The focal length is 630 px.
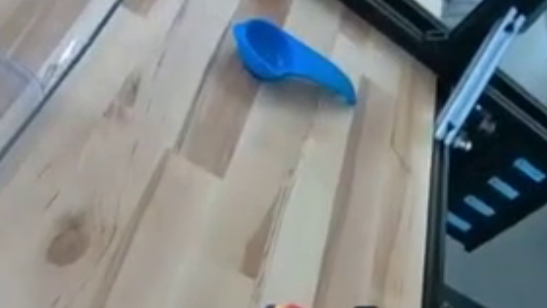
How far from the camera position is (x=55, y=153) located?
394 millimetres

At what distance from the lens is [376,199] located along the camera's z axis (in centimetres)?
52.7

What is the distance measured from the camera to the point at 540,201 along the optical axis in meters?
0.773

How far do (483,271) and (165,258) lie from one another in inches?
68.13

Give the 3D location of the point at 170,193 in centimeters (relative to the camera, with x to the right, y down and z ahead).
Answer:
(-6.4, 2.7, 41.8)

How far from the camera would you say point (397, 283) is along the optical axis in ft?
1.575

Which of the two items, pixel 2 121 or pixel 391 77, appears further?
pixel 391 77

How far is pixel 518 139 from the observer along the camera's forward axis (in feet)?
2.403

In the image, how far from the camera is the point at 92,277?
35.7 cm

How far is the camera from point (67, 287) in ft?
1.137

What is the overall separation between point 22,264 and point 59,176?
62 millimetres

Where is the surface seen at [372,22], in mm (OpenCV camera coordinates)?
(108, -139, 688)

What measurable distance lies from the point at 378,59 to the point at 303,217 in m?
0.252

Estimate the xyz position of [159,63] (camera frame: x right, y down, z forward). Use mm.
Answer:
(-80, -64, 484)

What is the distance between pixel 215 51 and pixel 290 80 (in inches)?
2.74

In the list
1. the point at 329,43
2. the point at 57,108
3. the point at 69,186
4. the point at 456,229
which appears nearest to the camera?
the point at 69,186

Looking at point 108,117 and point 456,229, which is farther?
point 456,229

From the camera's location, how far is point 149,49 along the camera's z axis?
48.6cm

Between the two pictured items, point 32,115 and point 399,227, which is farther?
point 399,227

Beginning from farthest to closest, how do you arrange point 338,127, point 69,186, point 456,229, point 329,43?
point 456,229 > point 329,43 > point 338,127 > point 69,186

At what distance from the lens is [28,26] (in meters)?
0.440

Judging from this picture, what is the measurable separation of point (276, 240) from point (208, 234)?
0.172 ft

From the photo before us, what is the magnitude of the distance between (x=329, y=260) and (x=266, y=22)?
0.683 feet
